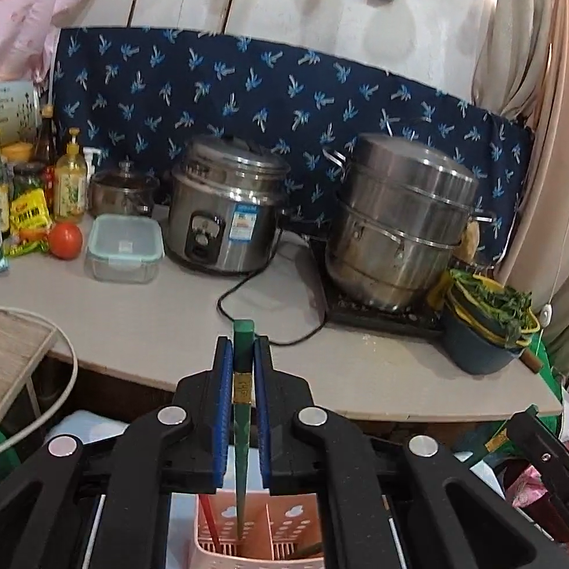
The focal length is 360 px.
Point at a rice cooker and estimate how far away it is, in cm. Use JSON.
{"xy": [230, 194], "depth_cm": 67.7}
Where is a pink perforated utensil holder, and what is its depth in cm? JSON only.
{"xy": [281, 525], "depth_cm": 27.6}
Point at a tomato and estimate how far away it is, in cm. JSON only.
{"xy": [65, 239], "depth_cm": 66.3}
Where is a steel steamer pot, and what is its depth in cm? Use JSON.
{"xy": [401, 220], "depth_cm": 59.8}
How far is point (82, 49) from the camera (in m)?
0.817
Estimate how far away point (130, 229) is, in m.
0.720
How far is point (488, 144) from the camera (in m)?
0.832
